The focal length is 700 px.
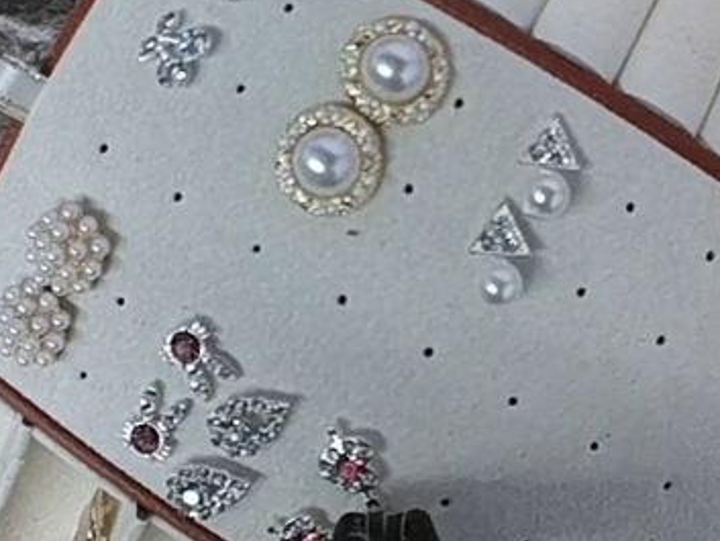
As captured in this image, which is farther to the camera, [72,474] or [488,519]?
[72,474]

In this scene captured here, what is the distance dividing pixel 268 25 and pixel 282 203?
0.026m

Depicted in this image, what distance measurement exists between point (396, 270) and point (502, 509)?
0.040 metres

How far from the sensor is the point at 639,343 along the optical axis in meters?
0.097

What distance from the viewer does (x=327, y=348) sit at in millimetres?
101

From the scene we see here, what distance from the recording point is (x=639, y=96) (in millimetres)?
95

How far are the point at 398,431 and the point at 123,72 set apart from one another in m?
0.068

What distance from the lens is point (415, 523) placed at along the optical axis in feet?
0.296

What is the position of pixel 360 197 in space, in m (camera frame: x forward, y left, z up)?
(0.097, 0.000, 0.010)

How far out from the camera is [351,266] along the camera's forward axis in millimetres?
100

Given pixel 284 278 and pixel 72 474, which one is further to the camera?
pixel 72 474

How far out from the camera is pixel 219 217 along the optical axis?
101mm

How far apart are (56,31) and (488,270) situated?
0.319ft

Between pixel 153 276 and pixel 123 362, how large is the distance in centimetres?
1.5

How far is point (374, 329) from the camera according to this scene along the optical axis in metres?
0.100

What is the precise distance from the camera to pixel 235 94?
99 millimetres

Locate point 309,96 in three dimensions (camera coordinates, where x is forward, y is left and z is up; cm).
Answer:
(9.8, 0.7, 2.5)

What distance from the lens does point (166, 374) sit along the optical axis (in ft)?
0.340

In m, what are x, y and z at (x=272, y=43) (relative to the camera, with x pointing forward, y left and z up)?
(0.098, 0.013, 0.033)
